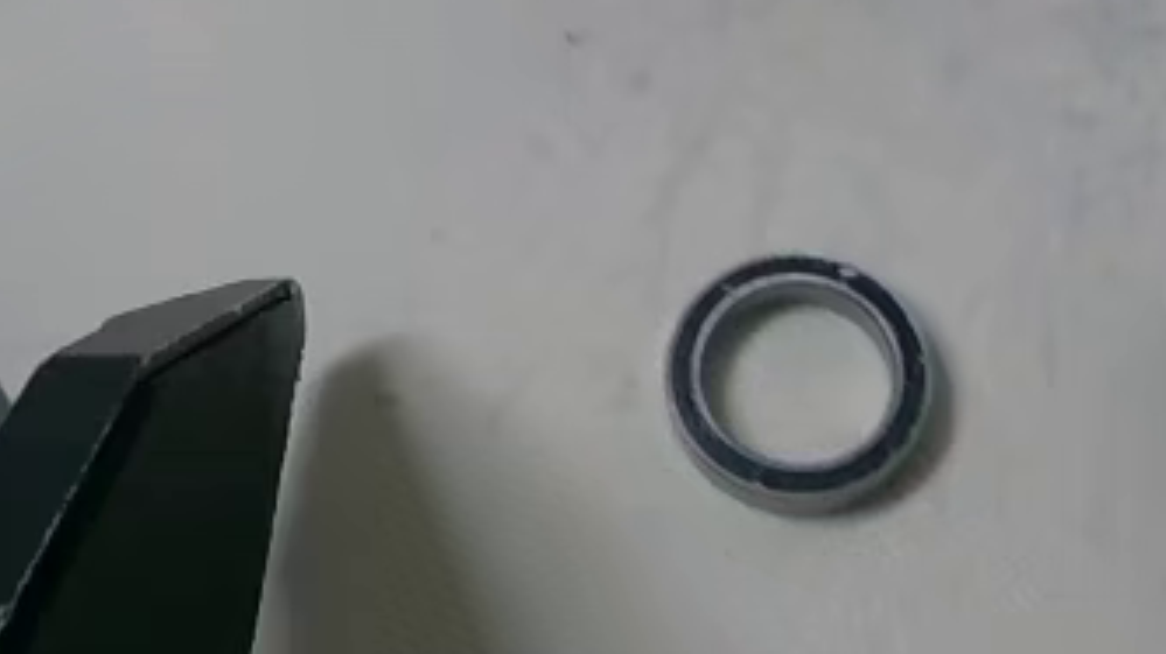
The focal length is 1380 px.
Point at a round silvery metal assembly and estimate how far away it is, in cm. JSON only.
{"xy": [789, 487], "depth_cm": 10.3}
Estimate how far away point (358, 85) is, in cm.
12.9
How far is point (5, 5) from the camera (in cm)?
13.9
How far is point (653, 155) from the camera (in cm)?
12.3
